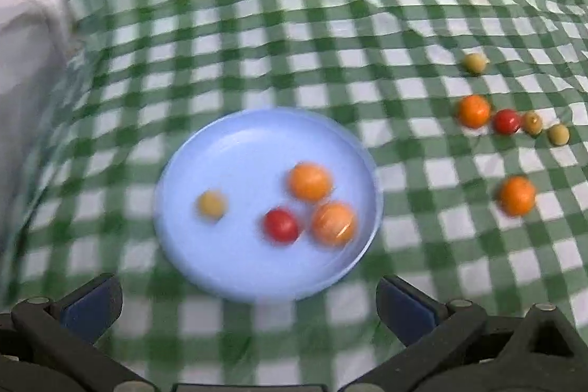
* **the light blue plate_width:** 7.9 in
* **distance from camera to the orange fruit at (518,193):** 12.4 in
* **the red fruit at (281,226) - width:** 1.3 in
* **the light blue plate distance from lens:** 15.2 in
